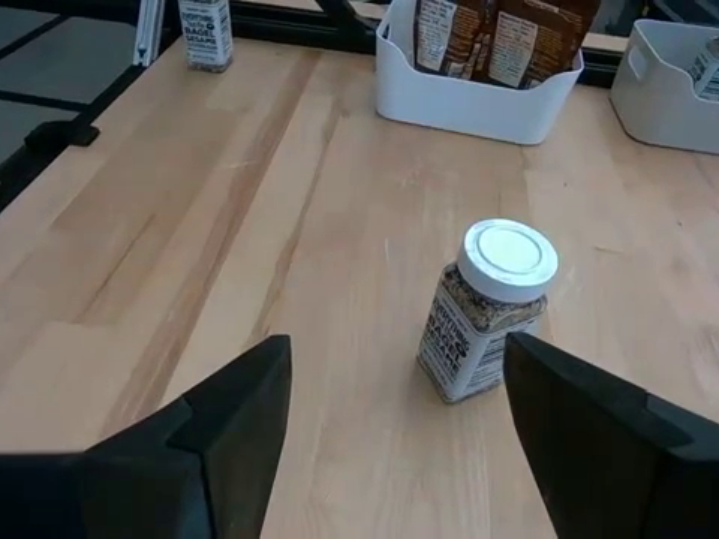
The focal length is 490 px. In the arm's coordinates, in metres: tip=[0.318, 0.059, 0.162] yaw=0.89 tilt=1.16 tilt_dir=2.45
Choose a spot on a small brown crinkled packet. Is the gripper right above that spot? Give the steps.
Small brown crinkled packet: at (499, 42)
Spot straight below the gripper: below the image
Offset right in the image ≈ 0.132 m
Offset up in the image ≈ 0.412 m
Image right, in the arm's axes = (cos(yaw), sin(yaw)) = (cos(0.89), sin(0.89)) = (0.629, 0.777)
Image up, in the arm's axes = (-sin(yaw), cos(yaw)) = (-0.777, 0.629)
Move = offset right * image right + offset up * image up = 0.132 * (0.629, 0.777) + 0.412 * (-0.777, 0.629) = (-0.237, 0.362) m
Goal = tip + move = (0.318, 0.059) + (-0.237, 0.362) = (0.081, 0.421) m
Distance to move = sqrt((-0.237)^2 + 0.362^2) = 0.433 m
Lined up (within 0.02 m)? 0.433 >= 0.02, so no
